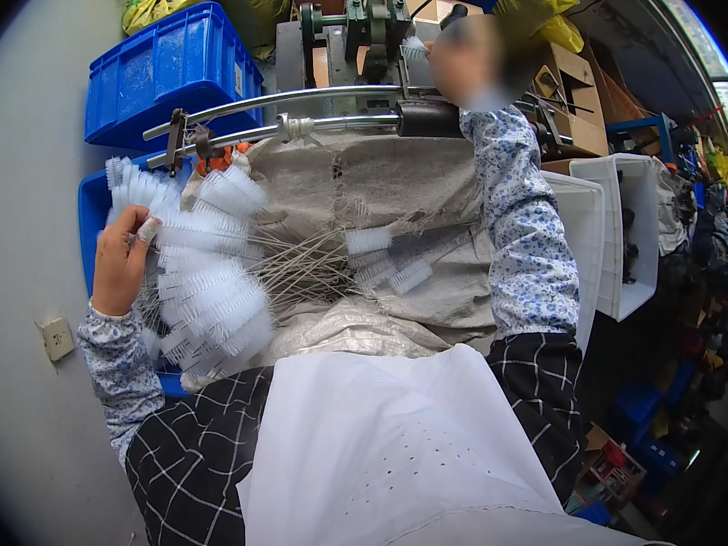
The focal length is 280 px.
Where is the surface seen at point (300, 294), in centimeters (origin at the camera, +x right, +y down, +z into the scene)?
(-10.5, 3.6, 45.8)

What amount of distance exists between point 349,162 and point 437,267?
23.8 cm

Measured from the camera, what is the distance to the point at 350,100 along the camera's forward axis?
386mm

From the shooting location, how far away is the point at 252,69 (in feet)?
2.307

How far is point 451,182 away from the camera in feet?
1.435

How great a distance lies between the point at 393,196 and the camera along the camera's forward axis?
1.456 feet

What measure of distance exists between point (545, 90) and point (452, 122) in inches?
10.15

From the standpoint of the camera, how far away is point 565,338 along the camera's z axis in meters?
0.203

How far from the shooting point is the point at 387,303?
1.461 ft

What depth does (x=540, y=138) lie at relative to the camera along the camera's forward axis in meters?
0.321

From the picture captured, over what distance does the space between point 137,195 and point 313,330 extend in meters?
0.480

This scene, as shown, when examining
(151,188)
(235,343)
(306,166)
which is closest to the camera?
(235,343)

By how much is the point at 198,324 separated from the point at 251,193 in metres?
0.169

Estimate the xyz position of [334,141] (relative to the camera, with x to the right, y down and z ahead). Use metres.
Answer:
(-0.044, -0.201, 0.390)

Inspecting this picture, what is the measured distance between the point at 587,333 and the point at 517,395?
0.783 m

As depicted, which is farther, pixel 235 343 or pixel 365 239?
pixel 365 239

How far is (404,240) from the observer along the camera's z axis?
0.514 metres

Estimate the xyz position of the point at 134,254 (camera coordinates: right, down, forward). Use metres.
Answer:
(-0.217, -0.019, 0.200)

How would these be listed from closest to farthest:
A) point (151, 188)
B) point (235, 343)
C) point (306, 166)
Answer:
point (235, 343), point (306, 166), point (151, 188)

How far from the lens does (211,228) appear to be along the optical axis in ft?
1.025

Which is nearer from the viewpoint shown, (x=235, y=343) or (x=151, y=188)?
(x=235, y=343)

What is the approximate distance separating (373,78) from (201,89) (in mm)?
354
